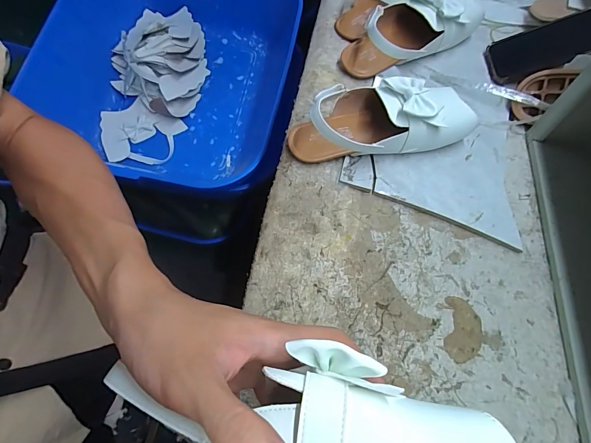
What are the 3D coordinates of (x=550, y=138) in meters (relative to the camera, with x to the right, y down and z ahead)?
(0.303, -0.099, 0.398)

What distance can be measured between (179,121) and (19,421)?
662mm

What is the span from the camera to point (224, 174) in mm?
820

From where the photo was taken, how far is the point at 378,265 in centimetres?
34.8

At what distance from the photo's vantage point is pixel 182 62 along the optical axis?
83.2cm

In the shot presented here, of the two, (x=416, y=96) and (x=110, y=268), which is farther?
(x=416, y=96)

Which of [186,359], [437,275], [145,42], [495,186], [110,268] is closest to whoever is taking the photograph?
[186,359]

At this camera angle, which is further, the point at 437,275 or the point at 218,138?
the point at 218,138

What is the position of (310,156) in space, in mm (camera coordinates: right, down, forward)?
(17, -74, 386)

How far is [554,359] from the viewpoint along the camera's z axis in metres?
0.31

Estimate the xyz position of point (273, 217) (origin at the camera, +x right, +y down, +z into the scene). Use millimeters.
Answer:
(-23, -4, 368)

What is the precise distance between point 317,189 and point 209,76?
0.65 m

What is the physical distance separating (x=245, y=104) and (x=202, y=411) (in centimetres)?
82.6

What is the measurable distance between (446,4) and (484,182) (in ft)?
0.77

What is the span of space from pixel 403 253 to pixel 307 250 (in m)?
0.10

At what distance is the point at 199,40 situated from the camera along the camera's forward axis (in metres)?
0.86

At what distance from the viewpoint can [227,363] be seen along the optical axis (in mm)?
180

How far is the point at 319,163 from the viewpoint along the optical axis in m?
0.39

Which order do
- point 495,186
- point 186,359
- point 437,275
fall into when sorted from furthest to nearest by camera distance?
point 495,186, point 437,275, point 186,359

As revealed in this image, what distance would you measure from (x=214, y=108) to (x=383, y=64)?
527 millimetres

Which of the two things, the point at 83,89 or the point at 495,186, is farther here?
the point at 83,89

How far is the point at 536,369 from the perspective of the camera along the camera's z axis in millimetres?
305

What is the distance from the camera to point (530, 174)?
15.72 inches
